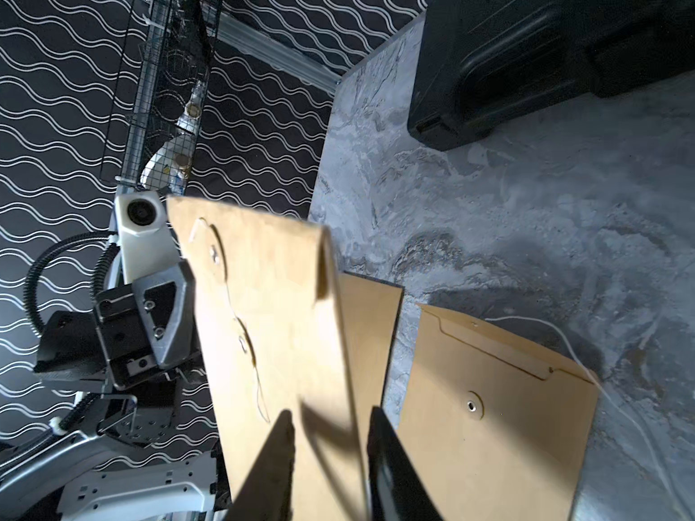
Which lies at a shorter distance from the camera: the point at x=283, y=117 or the point at x=556, y=361?
The nearer to the camera, of the point at x=283, y=117 and the point at x=556, y=361, is the point at x=556, y=361.
For this image, determine the depth of the point at x=322, y=35.
From the lens, the point at x=322, y=35 is about 640 mm away.
For this photo, is the point at x=238, y=85 or the point at x=11, y=128 closer to the camera?
Between the point at x=238, y=85 and the point at x=11, y=128, the one closer to the camera is the point at x=11, y=128.
